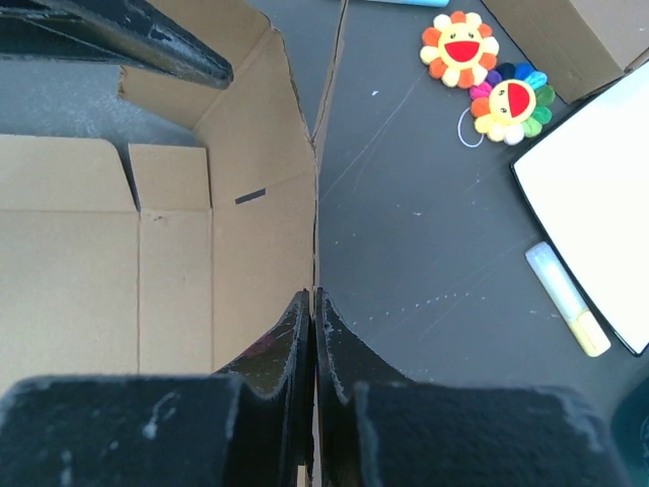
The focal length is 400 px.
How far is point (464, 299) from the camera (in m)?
0.360
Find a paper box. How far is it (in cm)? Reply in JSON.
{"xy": [160, 279], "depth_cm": 31.9}
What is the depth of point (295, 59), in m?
0.341
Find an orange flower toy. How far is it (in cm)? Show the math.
Pixel: (458, 53)
Edges: (423, 45), (496, 53)
Size in the image = sqrt((496 - 423)**2 + (53 - 45)**2) = 73 px
Actual size ~ 6.5 cm
Depth = focal length * actual size / size in the image = 400 * 6.5 / 73 = 35.6 cm
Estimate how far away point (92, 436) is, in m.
0.030
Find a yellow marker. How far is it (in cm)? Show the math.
Pixel: (551, 273)
Edges: (534, 247), (601, 353)
Size in the image = sqrt((601 - 534)**2 + (353 - 247)**2) = 125 px
Actual size ~ 11.6 cm
Depth = focal length * actual size / size in the image = 400 * 11.6 / 125 = 37.1 cm
